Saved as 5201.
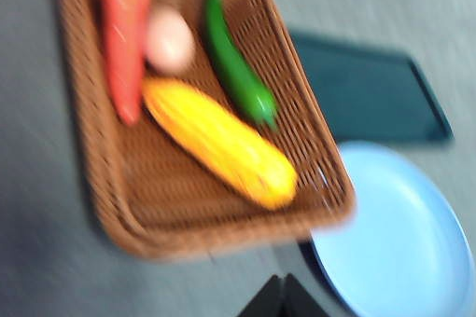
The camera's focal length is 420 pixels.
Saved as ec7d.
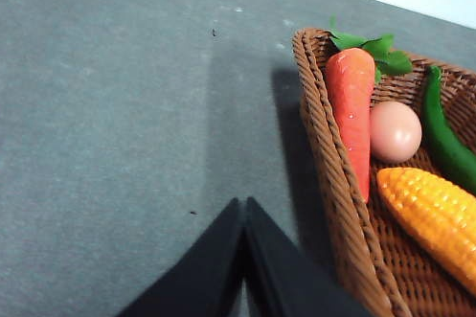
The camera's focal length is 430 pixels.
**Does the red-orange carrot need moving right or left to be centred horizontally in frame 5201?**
right

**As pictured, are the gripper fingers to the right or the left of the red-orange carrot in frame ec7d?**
left

